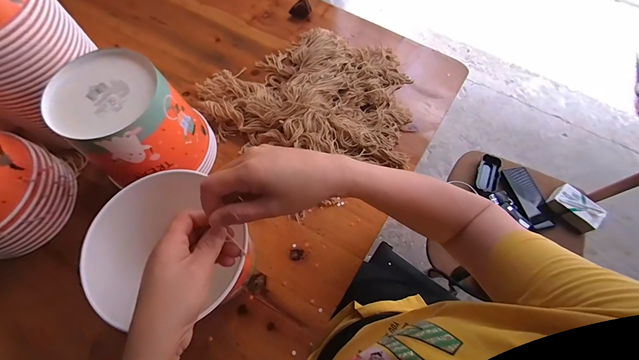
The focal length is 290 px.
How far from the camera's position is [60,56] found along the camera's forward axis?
0.417 metres

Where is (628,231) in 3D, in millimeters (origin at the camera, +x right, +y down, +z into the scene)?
(1190, 198, 1130)

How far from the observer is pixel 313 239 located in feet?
1.433

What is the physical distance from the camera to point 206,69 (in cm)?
55.2

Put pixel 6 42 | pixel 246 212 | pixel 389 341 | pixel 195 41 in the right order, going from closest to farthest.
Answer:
pixel 246 212 → pixel 389 341 → pixel 6 42 → pixel 195 41

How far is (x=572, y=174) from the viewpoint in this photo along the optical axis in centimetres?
121.6

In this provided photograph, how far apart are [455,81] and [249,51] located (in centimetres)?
40.0

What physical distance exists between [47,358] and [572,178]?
5.466ft

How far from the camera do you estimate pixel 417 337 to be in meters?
0.284

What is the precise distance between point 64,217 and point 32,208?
0.164 ft

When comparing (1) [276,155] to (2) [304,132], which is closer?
(1) [276,155]

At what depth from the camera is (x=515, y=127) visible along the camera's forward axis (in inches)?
51.83

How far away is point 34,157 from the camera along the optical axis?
0.404 meters

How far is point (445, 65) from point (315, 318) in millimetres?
502

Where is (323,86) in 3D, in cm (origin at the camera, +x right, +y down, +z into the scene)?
(0.6, -15.4, 48.3)

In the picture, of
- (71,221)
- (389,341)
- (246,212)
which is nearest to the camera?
(246,212)

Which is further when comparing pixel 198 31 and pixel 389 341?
pixel 198 31

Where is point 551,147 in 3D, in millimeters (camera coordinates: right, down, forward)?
(1004, -139, 1269)

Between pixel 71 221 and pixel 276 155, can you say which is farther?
pixel 71 221

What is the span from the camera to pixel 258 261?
426mm

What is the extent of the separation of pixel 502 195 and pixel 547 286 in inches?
23.67

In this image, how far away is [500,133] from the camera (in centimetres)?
130.5

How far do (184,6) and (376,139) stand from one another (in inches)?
19.44
